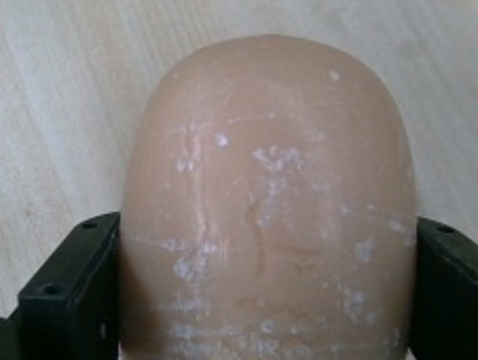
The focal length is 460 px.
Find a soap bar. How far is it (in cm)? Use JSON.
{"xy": [267, 231], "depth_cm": 7.2}
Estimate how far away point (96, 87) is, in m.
0.131
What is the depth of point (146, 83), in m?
0.132
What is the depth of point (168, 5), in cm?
13.2
